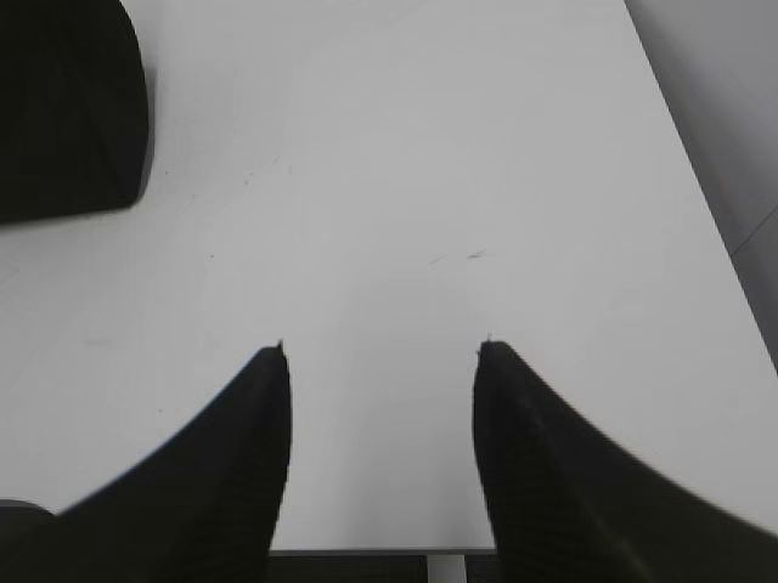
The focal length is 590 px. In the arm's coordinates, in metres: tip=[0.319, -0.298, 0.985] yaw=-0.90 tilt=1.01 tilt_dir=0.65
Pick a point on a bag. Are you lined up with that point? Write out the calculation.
Bag: pixel (66, 111)
Going straight down, the gripper lands at: (364, 564)
Error right in the picture ≈ -0.173 m
Error up in the picture ≈ 0.224 m
Picture right, in the arm's axes = (cos(yaw), sin(yaw)) = (cos(-0.90), sin(-0.90)) = (0.622, -0.783)
Picture up, in the arm's axes = (-sin(yaw), cos(yaw)) = (0.783, 0.622)
Move = error right × picture right + error up × picture up = -0.173 × (0.622, -0.783) + 0.224 × (0.783, 0.622) = (0.068, 0.275) m
Target = tip + move = (0.319, -0.298) + (0.068, 0.275) = (0.387, -0.023) m
Distance to move = √(0.068² + 0.275²) = 0.283 m
Lined up (within 0.02 m)? 0.283 ≥ 0.02, so no
